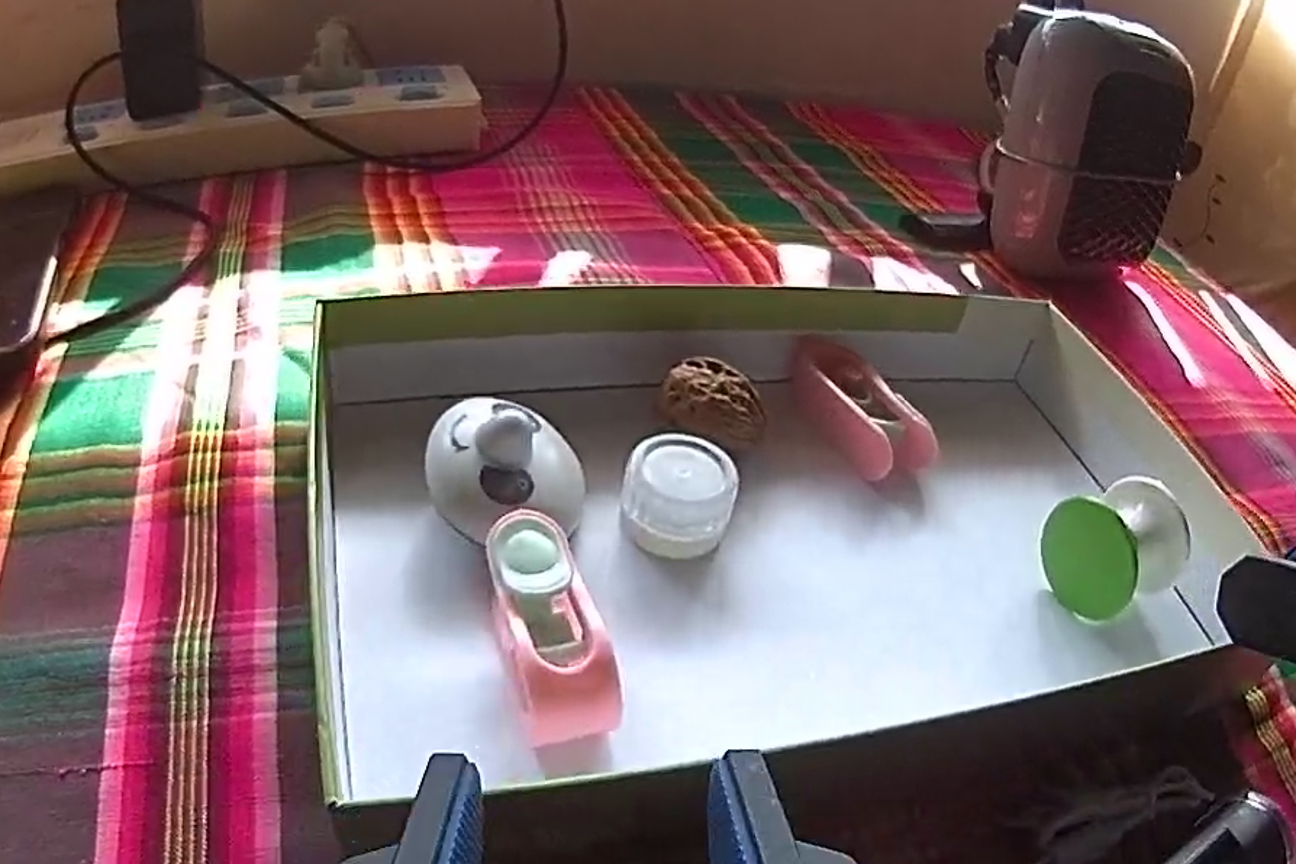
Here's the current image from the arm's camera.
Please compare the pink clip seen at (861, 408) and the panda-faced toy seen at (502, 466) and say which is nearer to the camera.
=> The panda-faced toy.
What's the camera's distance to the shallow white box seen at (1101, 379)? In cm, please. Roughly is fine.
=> About 25 centimeters.
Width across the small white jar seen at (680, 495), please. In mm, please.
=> About 27 millimeters.
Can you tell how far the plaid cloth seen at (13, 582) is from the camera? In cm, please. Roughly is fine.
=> About 19 centimeters.
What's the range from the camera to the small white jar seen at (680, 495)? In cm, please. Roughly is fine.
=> About 21 centimeters.
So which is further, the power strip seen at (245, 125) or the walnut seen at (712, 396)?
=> The power strip.
